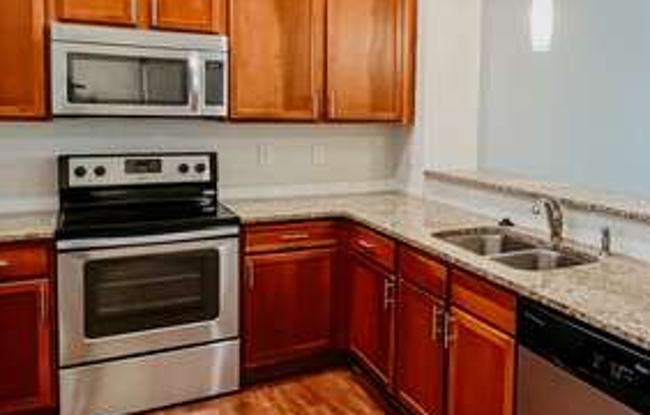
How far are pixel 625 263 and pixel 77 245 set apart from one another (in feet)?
7.70

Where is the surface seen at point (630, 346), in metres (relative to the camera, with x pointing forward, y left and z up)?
(1.59, -0.84, -0.39)

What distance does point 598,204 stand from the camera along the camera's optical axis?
97.2 inches

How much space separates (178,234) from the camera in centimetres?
320

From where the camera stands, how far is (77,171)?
3447mm

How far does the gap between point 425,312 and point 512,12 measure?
2.63 m

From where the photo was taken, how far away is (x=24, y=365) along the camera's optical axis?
3152mm

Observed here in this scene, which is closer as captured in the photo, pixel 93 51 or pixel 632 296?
pixel 632 296

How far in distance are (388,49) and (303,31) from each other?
54 centimetres

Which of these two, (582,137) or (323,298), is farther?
(582,137)

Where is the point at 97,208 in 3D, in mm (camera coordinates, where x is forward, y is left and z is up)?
(3495, 1077, 18)

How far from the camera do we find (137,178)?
140 inches

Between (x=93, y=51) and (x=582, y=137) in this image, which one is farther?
(x=582, y=137)

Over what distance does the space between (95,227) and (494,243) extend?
1.84 metres

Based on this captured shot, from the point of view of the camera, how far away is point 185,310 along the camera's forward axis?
3.30 metres

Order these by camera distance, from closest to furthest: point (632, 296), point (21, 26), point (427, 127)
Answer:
point (632, 296)
point (21, 26)
point (427, 127)

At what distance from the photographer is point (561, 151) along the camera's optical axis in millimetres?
4632

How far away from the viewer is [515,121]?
14.6ft

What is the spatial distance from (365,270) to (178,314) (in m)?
0.91

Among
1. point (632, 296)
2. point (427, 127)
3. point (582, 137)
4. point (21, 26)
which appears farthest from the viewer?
point (582, 137)

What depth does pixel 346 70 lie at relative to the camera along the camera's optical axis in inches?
146

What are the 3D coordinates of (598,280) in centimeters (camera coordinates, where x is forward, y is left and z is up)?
(205, -97, -26)

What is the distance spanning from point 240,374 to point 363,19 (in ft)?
6.82
